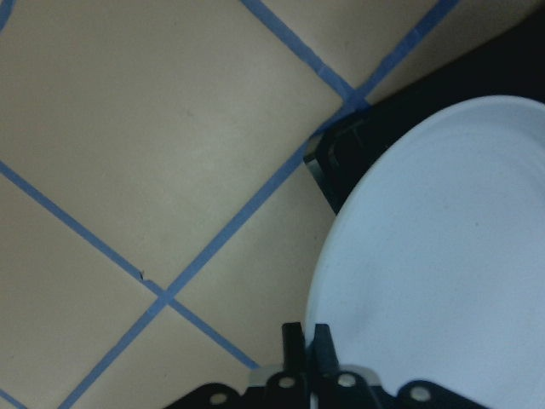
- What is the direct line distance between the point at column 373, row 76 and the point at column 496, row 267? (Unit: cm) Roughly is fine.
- 15 cm.
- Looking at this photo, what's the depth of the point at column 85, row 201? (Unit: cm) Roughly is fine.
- 34 cm.
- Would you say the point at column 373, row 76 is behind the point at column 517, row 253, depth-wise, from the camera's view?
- Yes.
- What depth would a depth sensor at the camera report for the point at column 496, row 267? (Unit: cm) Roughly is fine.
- 18 cm.
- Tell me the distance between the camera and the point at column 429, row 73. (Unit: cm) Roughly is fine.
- 27 cm.
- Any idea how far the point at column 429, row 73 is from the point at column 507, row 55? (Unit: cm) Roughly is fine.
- 5 cm.
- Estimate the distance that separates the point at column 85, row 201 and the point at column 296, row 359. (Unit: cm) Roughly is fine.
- 27 cm.
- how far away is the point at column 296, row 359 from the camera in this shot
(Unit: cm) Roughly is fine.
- 13 cm.
